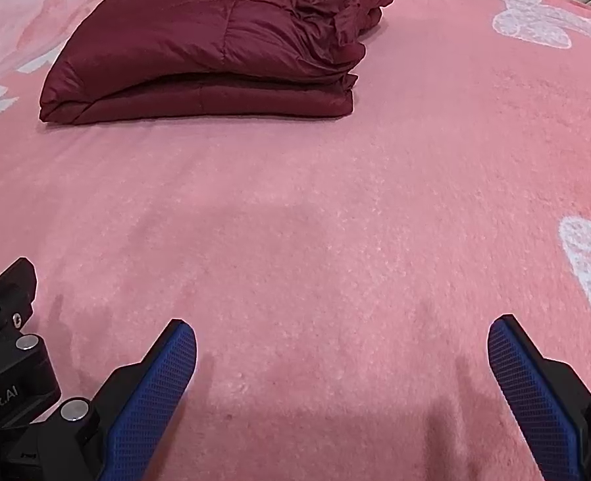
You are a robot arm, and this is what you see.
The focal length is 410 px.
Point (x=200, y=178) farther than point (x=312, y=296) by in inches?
2.2 in
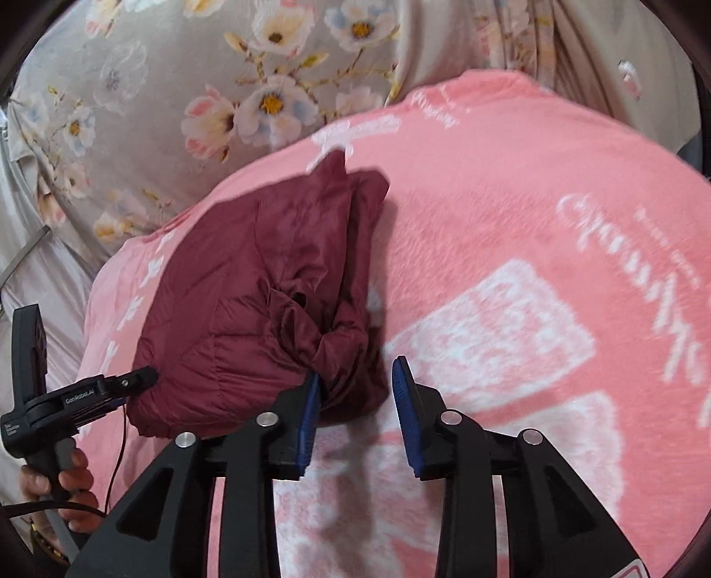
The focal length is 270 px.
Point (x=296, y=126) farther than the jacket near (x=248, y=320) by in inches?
18.6 in
